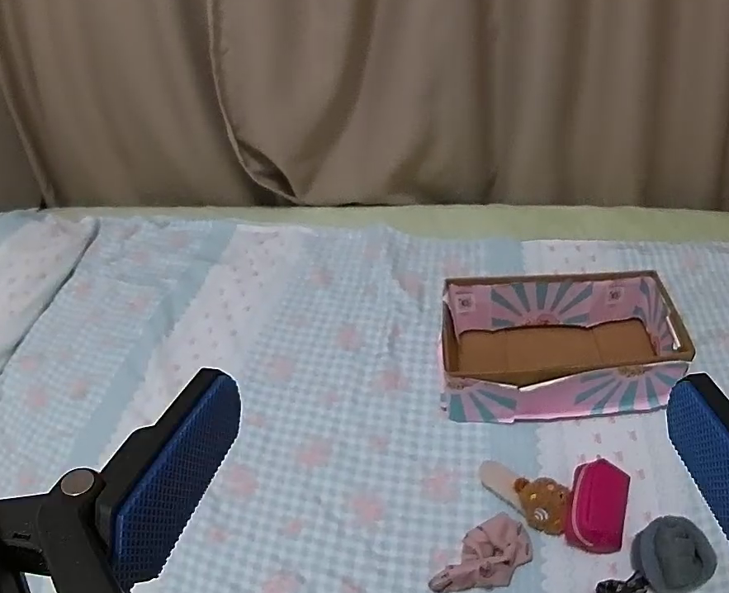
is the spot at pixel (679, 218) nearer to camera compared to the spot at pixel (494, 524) nope
